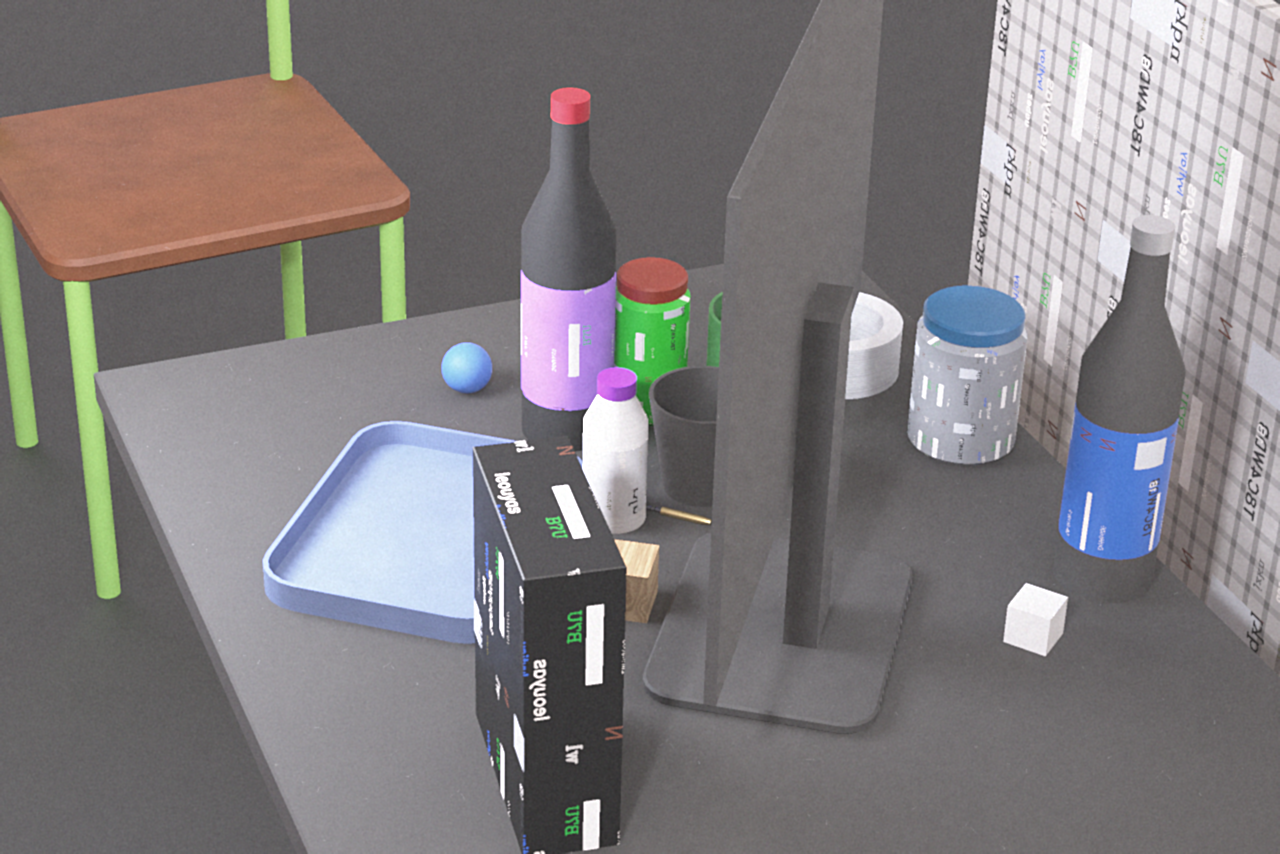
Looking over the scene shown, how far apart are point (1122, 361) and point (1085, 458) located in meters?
0.087

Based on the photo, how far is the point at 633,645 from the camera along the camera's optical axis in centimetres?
183.6

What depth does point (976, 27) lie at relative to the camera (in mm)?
4645

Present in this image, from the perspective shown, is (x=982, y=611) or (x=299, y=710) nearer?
(x=299, y=710)

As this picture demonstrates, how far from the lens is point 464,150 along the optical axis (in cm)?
413.6

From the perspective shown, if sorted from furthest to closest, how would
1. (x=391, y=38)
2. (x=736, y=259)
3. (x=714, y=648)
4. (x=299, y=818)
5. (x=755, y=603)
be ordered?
(x=391, y=38) → (x=755, y=603) → (x=299, y=818) → (x=714, y=648) → (x=736, y=259)

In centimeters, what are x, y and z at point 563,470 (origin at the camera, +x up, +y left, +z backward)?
(-2.8, 5.0, -162.2)

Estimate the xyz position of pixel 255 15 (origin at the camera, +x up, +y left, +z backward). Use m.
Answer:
(0.757, 0.708, -4.610)

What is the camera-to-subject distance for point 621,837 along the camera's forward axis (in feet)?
5.426

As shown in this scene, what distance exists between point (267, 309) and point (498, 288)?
343 mm

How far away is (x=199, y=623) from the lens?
1.873m

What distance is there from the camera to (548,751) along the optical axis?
1.590 metres

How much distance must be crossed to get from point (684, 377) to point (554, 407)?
0.366 feet

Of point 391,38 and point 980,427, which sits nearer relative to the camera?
point 980,427

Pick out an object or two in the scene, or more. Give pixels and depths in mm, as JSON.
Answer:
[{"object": "ball", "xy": [467, 368], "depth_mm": 2112}, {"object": "monitor", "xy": [790, 420], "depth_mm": 1702}]

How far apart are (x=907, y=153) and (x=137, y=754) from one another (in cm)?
189.9

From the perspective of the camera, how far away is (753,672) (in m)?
1.795

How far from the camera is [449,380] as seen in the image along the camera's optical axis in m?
2.121
